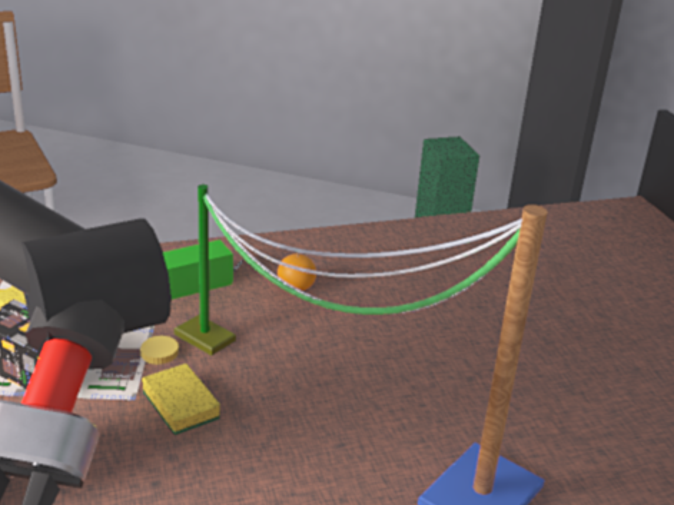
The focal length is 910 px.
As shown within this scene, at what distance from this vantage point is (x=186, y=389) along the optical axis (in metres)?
1.215

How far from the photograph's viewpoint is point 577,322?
4.779 feet

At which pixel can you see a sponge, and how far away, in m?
[181,399], 1.197 m

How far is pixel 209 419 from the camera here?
1.197 m

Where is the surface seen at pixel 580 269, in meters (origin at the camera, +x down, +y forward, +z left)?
(0.030, 1.601, -0.426)

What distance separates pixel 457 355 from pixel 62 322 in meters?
0.710

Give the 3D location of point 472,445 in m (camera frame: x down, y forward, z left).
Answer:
(0.247, 1.171, -0.174)

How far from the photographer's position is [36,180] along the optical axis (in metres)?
2.676

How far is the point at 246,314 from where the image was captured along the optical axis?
4.664 feet

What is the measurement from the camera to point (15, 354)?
3.974ft

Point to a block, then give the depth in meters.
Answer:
[188, 268], 1.430 meters

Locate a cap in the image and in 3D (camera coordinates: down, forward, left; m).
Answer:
(159,349), at (0.139, 1.309, 0.254)

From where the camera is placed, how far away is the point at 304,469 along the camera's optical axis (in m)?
1.136

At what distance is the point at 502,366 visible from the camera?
39.49 inches

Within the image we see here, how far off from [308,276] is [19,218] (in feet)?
2.194
